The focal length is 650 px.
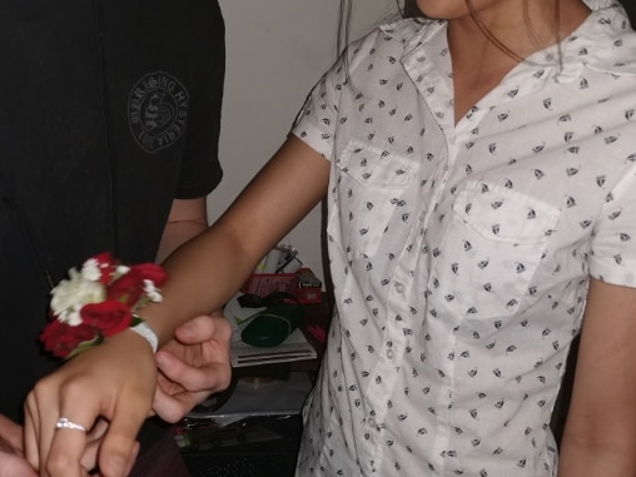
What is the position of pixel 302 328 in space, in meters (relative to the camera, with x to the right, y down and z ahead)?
(-0.04, 0.24, 1.76)

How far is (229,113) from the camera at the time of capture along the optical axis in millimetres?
1784

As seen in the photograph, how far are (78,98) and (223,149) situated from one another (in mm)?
891

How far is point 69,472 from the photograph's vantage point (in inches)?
24.3

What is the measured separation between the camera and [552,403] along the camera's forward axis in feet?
3.25

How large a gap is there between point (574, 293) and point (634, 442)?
0.20m

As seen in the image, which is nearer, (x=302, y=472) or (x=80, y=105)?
(x=80, y=105)

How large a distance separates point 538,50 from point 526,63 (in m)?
0.03

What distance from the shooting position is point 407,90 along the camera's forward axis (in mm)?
1061

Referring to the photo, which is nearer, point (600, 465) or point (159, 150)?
point (600, 465)

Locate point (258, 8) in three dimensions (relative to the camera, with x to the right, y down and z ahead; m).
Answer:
(-0.15, -0.59, 1.68)

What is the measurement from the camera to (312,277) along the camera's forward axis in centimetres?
192

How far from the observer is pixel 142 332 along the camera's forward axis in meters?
0.80

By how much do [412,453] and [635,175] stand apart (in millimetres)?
504

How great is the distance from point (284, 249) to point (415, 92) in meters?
0.97

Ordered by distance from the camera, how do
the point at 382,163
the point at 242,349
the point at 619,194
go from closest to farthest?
the point at 619,194 → the point at 382,163 → the point at 242,349

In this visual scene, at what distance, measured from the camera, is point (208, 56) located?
1.10m

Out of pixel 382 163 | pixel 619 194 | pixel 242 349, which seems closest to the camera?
pixel 619 194

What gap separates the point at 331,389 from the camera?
1.11m

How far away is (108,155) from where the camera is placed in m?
0.97

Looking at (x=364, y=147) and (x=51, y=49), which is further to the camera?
(x=364, y=147)

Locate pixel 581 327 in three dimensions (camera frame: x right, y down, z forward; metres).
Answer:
(0.38, 0.13, 0.95)

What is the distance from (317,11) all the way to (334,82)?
0.66 metres
